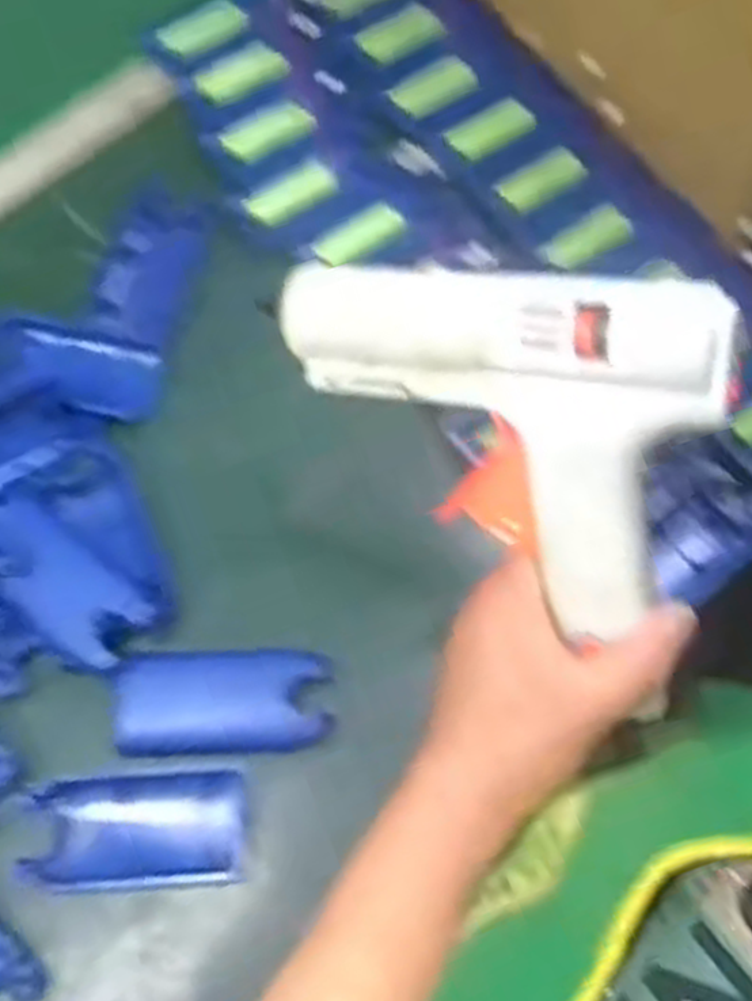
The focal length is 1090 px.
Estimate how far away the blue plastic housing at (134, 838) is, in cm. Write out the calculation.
Endpoints: (20, 862), (247, 849)
Actual size ≈ 9.7 cm
Size in pixels = √((247 − 20)² + (862 − 849)²) = 227 px
Distance = focal length × actual size ÷ size in pixels = 1090 × 9.7 ÷ 227 = 46.6 cm
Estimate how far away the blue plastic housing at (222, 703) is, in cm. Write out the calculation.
Endpoints: (112, 721), (330, 716)
Actual size ≈ 9.7 cm
Size in pixels = √((330 − 112)² + (721 − 716)²) = 218 px
Distance = focal length × actual size ÷ size in pixels = 1090 × 9.7 ÷ 218 = 48.5 cm
